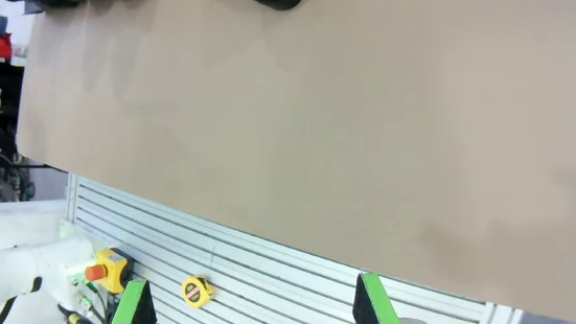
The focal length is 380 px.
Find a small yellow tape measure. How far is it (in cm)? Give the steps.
Pixel: (198, 292)
Opposite edges: (190, 277), (203, 303)
Apparent span = √((203 - 190)² + (303 - 277)²) = 29 px
Real span ≈ 5.6 cm
Distance = focal length · real span / apparent span = 380 · 5.6 / 29 = 73.4 cm
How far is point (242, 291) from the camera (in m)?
0.665
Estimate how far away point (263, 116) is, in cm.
47.2
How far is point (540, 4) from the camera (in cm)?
28.1
